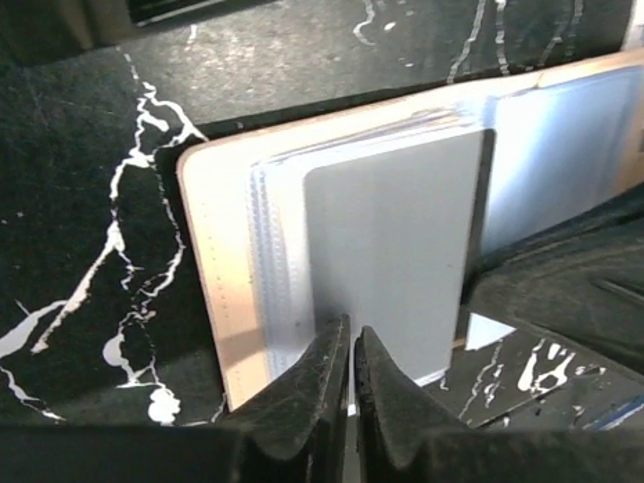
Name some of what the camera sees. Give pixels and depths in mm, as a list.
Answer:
- grey credit card (388,241): 147 mm
- card holder (220,253): 130 mm

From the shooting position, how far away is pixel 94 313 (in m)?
0.129

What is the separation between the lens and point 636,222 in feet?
0.468

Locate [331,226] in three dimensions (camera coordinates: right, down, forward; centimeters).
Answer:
(0.3, -0.4, 13.6)

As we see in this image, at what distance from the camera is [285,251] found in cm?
13.5

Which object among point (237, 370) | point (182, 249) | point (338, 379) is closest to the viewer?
point (338, 379)

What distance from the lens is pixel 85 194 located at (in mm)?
114

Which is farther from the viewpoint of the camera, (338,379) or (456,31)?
(456,31)

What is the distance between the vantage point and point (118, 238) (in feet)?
0.400

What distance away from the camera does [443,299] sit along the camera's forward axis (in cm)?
16.9

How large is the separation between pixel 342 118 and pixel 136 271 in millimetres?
60

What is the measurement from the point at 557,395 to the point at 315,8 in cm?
24.9

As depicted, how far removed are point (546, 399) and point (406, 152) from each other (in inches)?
7.97

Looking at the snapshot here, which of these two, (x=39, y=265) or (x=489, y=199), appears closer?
(x=39, y=265)

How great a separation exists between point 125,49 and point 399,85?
0.210 ft

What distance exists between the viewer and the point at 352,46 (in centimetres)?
12.4

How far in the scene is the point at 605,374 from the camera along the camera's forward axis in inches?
11.85

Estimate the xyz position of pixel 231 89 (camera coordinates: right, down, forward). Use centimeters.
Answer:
(-1.9, -3.2, 11.7)
